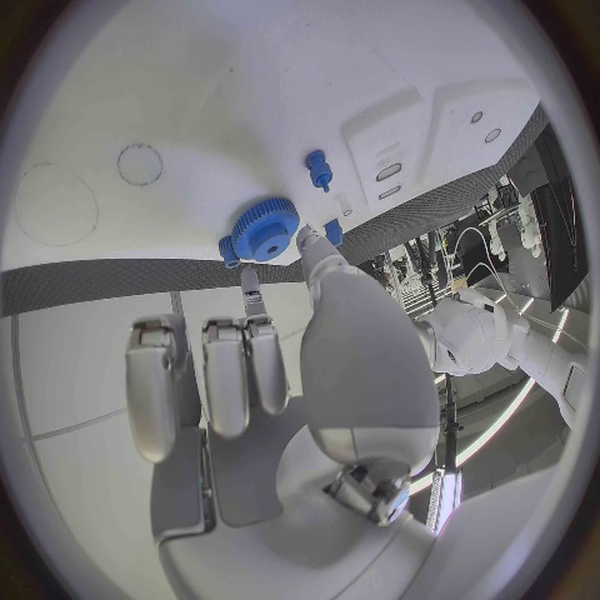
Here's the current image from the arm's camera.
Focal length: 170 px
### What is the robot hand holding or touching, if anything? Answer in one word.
Gear

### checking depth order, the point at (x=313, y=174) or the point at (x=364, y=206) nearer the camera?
point at (x=313, y=174)

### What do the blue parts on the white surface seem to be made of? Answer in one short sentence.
They seem to be made of plastic.

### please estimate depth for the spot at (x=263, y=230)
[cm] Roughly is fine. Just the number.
13

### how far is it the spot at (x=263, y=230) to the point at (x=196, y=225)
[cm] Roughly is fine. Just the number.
5

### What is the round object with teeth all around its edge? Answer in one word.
Gear

